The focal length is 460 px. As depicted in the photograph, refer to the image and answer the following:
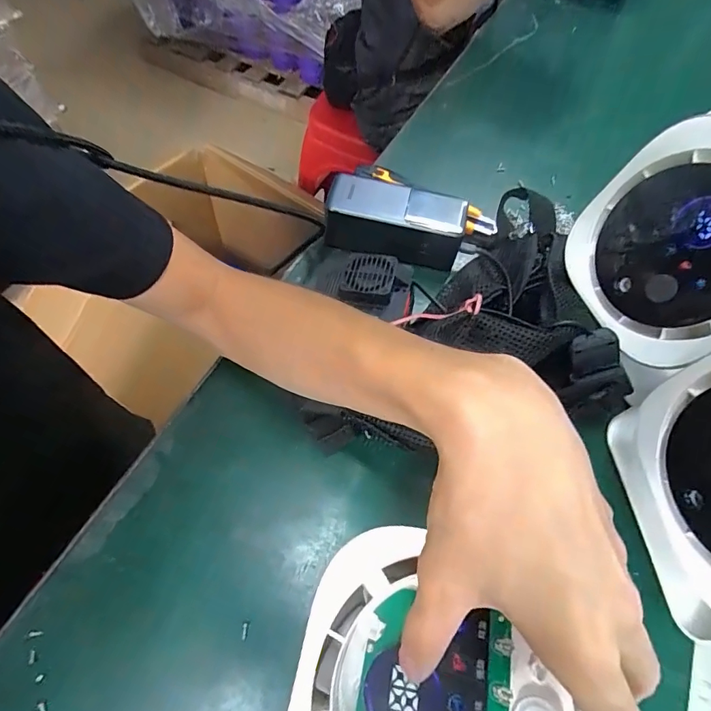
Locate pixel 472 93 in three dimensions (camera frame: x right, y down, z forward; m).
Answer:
(0.157, -0.351, 0.615)

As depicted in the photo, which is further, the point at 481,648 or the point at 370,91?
the point at 370,91

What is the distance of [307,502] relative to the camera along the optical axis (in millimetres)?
335

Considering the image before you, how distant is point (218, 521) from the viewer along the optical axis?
323mm

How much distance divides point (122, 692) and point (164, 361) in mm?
349

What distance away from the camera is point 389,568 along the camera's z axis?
23.0cm

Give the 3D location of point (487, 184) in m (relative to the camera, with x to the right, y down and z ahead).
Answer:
(0.190, -0.247, 0.660)

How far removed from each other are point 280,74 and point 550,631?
1.767 m

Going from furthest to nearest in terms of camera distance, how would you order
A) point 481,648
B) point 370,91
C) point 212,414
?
point 370,91, point 212,414, point 481,648

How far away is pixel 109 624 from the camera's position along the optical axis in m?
0.286

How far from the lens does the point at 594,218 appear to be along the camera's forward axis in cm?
36.9

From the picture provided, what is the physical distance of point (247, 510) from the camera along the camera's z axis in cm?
32.9

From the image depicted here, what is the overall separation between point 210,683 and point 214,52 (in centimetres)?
179.7

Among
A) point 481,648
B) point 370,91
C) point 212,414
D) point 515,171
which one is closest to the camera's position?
point 481,648

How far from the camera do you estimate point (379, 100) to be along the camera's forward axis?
2.876 feet

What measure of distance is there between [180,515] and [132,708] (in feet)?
0.355

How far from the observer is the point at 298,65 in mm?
1488

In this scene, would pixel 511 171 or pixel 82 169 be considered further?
pixel 511 171

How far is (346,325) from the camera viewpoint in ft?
0.765

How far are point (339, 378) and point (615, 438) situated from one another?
0.872 feet

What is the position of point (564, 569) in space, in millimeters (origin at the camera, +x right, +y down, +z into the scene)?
(69, 70, 150)

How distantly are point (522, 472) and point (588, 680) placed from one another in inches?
2.94

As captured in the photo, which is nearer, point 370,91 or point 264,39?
point 370,91
